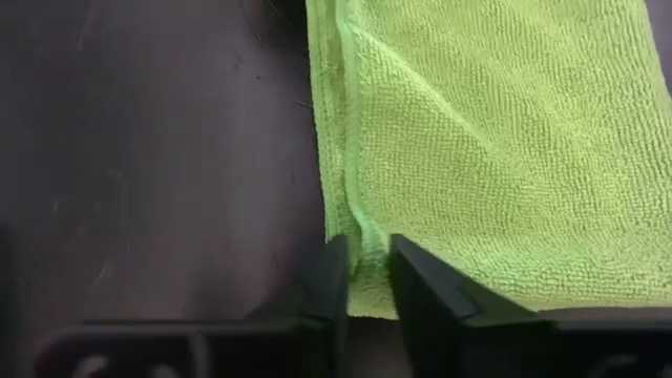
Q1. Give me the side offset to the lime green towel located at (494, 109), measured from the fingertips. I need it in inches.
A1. right: 2.1 in

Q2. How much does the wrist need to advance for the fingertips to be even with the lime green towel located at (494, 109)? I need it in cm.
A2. 4.4 cm

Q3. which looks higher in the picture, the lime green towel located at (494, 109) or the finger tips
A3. the lime green towel located at (494, 109)

